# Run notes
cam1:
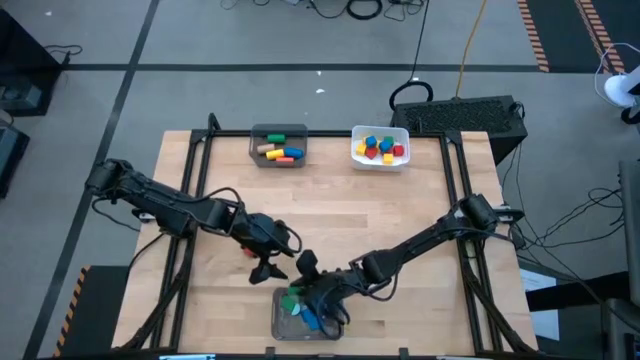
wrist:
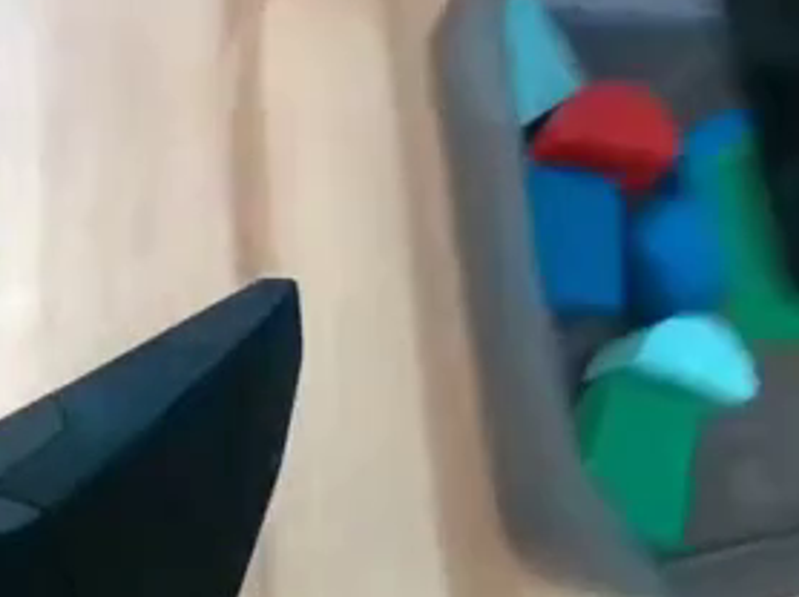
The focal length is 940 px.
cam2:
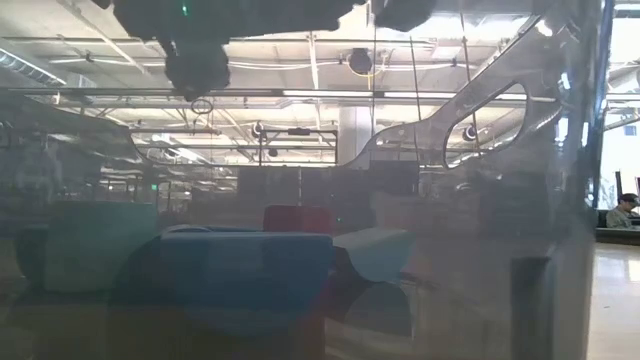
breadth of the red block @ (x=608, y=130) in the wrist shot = 1.5 inches.
